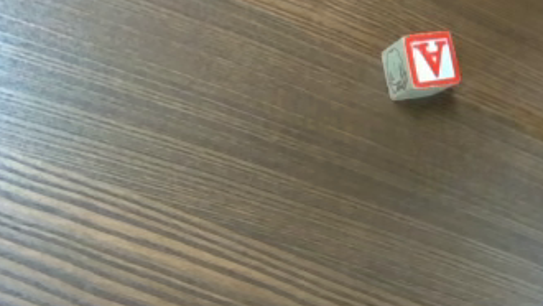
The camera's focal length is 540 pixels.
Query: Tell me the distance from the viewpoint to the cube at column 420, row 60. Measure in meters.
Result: 0.285
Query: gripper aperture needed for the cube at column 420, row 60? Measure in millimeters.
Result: 39
